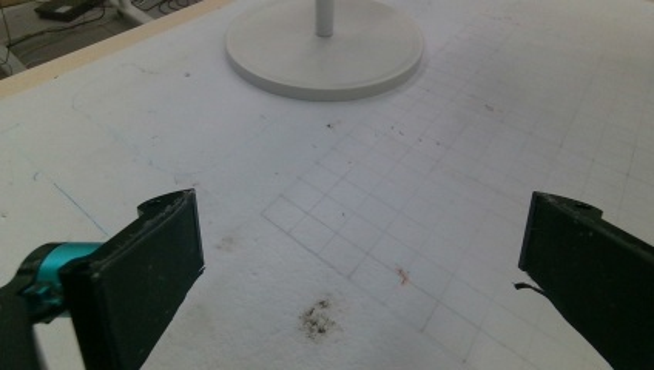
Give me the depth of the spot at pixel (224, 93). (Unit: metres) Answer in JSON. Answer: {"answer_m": 0.304}
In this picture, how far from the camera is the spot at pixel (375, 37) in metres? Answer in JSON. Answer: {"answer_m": 0.356}
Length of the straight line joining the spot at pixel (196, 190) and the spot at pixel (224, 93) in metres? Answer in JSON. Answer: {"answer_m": 0.113}
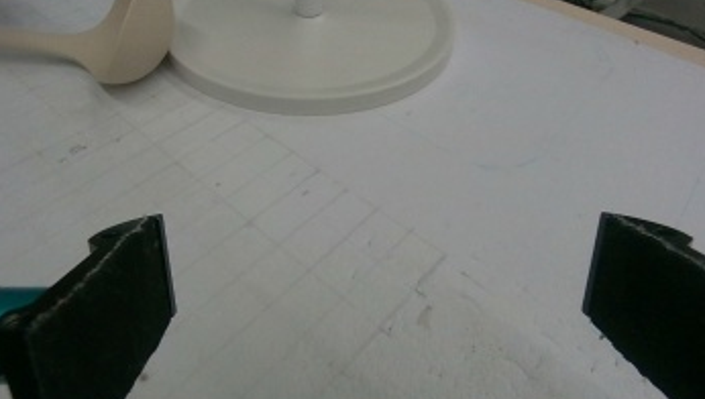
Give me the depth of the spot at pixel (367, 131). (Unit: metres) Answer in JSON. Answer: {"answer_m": 0.254}
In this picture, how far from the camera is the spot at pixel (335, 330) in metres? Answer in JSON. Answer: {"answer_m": 0.172}
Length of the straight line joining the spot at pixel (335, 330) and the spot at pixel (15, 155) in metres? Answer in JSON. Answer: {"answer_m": 0.196}
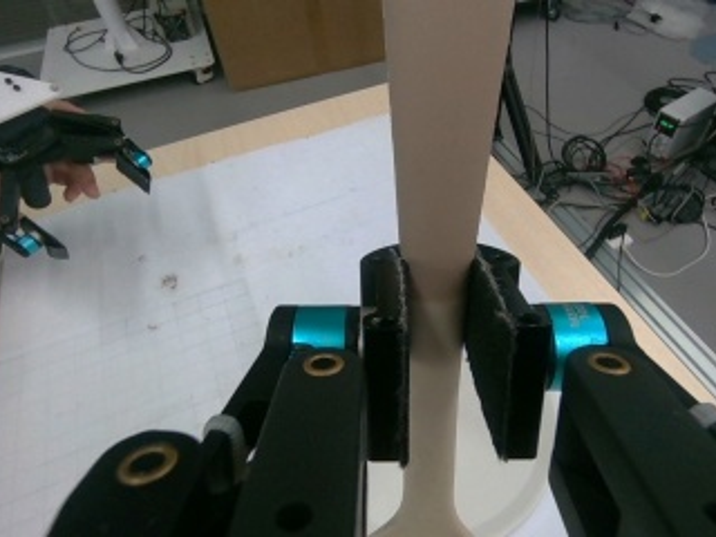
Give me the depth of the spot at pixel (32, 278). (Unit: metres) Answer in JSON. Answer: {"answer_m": 0.536}
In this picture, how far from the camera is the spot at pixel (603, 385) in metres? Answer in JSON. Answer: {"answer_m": 0.062}
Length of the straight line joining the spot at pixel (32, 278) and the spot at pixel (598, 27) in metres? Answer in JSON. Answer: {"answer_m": 2.375}
